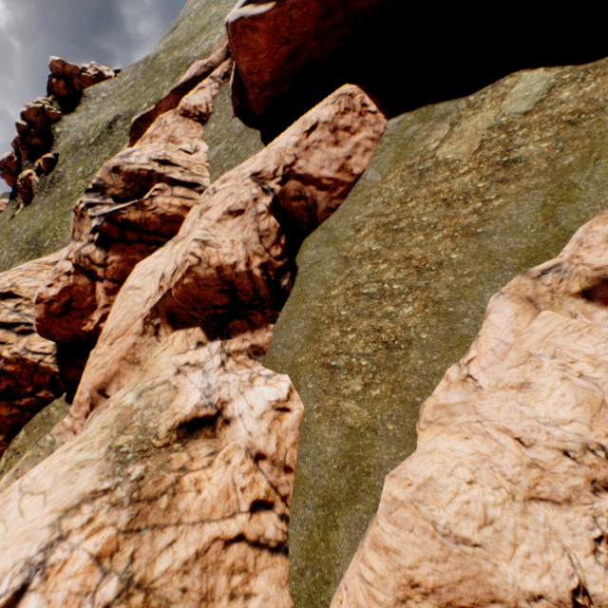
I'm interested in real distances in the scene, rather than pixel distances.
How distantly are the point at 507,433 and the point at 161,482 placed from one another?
29.7 ft

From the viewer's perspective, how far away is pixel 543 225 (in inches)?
363

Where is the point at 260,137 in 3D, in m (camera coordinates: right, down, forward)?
(-3.21, -12.37, 22.56)

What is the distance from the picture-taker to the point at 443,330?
375 inches

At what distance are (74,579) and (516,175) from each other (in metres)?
17.1

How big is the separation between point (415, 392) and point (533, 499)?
13.1 ft

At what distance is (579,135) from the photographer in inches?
382

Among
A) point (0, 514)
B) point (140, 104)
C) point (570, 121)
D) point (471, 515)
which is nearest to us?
point (471, 515)

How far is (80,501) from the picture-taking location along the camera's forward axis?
8.30m

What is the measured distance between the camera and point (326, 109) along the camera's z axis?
15484 millimetres

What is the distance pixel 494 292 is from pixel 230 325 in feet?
32.4

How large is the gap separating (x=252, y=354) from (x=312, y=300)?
3.34 m

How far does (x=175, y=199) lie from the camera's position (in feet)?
71.7

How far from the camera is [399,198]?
507 inches

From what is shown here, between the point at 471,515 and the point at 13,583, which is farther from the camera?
the point at 13,583

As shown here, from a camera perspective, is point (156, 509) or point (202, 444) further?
point (202, 444)

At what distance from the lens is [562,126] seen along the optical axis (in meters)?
10.1

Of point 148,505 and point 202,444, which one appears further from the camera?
point 202,444

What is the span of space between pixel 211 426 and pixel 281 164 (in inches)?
480

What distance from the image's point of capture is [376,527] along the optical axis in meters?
6.62

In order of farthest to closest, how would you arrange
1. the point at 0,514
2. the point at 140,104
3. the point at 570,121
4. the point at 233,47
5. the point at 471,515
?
1. the point at 140,104
2. the point at 233,47
3. the point at 570,121
4. the point at 0,514
5. the point at 471,515

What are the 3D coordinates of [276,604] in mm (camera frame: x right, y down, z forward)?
(-740, 8214, 8305)

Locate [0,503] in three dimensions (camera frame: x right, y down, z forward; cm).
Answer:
(-917, 601, 919)
